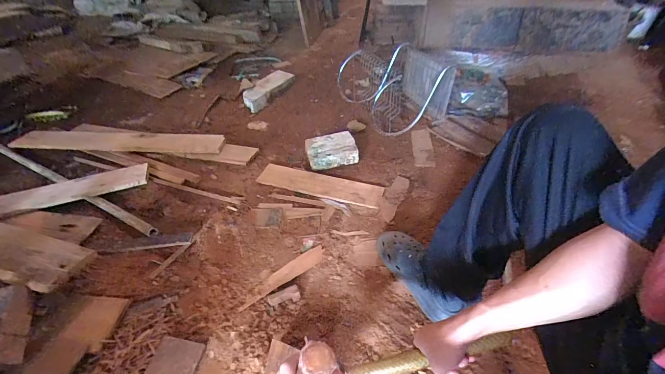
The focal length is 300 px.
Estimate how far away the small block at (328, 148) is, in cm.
106.5
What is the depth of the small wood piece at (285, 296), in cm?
68.4
